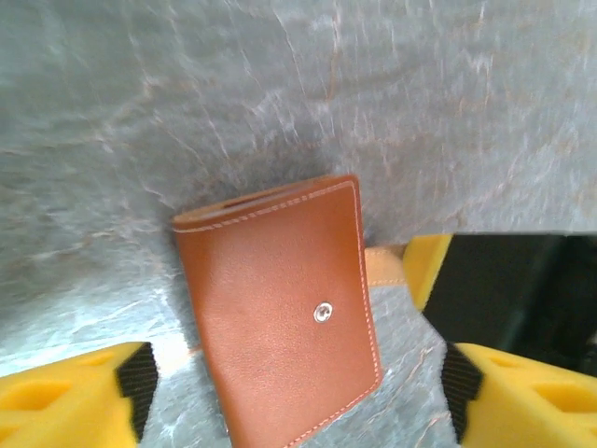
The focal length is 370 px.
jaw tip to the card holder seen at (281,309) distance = 1.8 inches.
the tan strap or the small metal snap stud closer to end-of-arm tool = The small metal snap stud.
